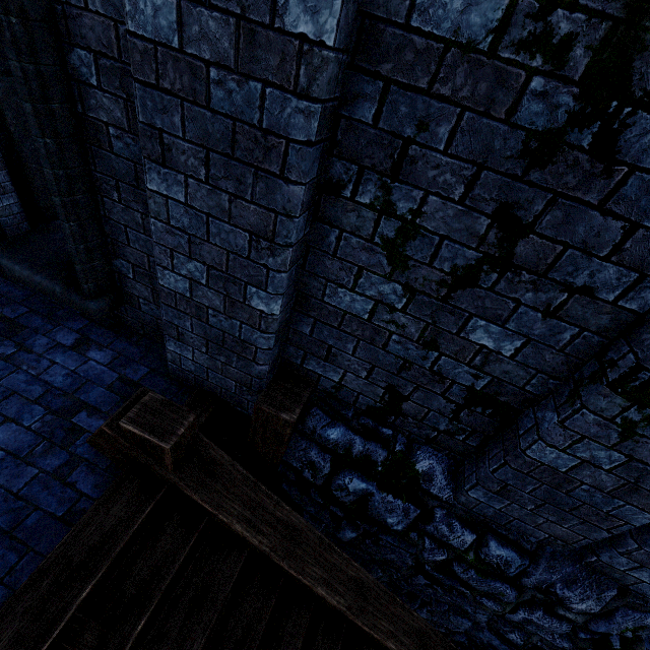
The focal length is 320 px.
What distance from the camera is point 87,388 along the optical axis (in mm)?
2982

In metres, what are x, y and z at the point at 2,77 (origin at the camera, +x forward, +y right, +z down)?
(2.69, -2.67, -2.05)

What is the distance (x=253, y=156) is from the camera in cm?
167

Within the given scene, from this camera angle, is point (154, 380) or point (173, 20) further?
point (154, 380)

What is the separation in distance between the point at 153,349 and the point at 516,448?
11.2 feet

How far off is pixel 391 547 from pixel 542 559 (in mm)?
1268

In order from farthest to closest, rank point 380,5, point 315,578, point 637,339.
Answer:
point 315,578, point 637,339, point 380,5

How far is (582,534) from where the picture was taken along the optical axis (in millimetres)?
2475

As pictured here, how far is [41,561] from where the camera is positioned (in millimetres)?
2094

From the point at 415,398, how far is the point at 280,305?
1.35 meters

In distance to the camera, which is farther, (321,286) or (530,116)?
(321,286)

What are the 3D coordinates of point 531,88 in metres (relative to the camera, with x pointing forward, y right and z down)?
(1.38, 0.88, -1.00)

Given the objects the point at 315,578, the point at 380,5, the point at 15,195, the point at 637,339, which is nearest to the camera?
the point at 380,5

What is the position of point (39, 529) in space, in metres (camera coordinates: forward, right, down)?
(2.20, -1.94, 1.39)

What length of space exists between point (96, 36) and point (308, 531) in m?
3.73

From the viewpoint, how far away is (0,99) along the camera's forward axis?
9.02 ft

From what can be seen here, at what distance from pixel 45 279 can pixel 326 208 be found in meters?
2.86

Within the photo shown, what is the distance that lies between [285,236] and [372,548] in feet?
10.4

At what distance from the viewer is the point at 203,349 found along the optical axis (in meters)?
2.81

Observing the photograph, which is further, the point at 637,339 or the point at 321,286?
the point at 321,286

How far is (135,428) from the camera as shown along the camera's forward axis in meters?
2.06

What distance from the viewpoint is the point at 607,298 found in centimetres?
174

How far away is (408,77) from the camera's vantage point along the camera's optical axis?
150 centimetres
